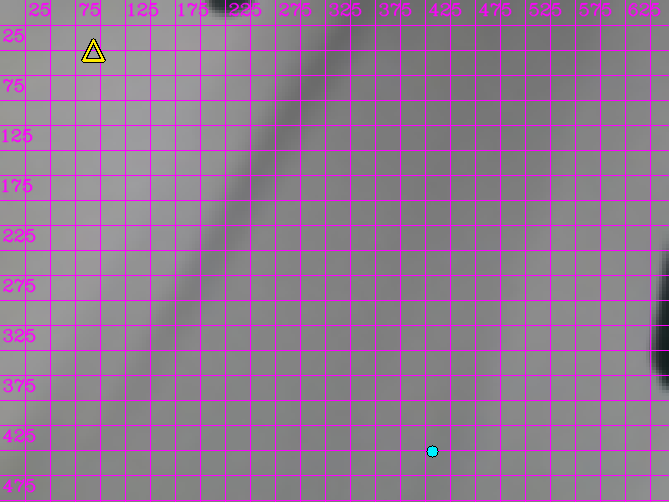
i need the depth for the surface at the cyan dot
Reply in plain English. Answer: Estimated at 8.3 inches.
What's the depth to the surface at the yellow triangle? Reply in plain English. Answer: Looks like 8.2 inches.
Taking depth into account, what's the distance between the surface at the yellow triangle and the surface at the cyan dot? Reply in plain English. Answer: Estimated: 4.2 inches.
